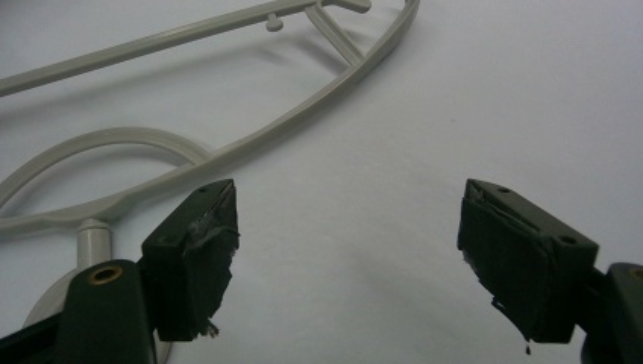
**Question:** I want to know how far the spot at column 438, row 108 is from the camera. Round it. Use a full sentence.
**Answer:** The scene depth at the spot at column 438, row 108 is 7 inches.

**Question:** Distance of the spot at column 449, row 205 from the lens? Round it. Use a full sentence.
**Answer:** The camera is separated from the spot at column 449, row 205 by 6 inches.

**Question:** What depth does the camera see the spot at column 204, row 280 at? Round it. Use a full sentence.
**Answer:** The distance between the lens and the spot at column 204, row 280 is 3 inches.

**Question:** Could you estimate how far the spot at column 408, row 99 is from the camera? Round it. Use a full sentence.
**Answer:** The distance from the camera to the spot at column 408, row 99 is 8 inches.

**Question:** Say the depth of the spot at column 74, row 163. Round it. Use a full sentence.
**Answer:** In camera coordinates, the spot at column 74, row 163 has a depth of 7 inches.

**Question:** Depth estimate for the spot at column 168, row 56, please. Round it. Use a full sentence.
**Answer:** The depth of the spot at column 168, row 56 is 9 inches.

